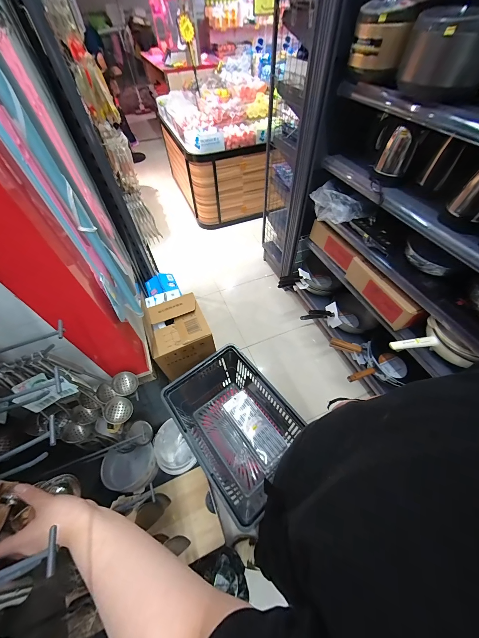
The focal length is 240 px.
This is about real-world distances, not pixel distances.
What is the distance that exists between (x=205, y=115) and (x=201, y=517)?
3064 millimetres

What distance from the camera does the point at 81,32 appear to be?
0.817 meters

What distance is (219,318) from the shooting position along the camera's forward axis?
1.927 m

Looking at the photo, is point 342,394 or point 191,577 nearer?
point 191,577

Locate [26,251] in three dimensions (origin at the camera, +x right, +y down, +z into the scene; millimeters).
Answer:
(-342, -109, 380)

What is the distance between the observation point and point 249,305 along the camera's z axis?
198.6 centimetres

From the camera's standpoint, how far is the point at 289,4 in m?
1.057

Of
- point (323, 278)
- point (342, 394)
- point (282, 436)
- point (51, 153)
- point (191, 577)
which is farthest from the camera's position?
point (323, 278)

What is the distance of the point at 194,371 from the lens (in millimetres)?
863

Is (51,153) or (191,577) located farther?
(51,153)

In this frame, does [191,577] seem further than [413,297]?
No

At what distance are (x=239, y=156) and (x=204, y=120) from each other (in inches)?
18.36

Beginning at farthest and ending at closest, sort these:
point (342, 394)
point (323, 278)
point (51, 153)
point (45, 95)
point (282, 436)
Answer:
point (323, 278)
point (342, 394)
point (282, 436)
point (45, 95)
point (51, 153)

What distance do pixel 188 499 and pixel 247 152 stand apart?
261.6 cm

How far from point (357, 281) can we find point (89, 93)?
1431 millimetres

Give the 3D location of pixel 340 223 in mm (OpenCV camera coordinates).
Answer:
(530, -503, 1245)

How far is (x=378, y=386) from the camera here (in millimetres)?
1380

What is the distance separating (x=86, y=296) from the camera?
49.0 centimetres

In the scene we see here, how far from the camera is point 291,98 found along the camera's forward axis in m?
1.242

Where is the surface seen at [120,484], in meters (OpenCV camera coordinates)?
(-0.512, 0.713, 1.022)

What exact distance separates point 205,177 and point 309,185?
1330 mm

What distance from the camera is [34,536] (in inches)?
13.54

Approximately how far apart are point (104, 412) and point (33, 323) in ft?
0.892
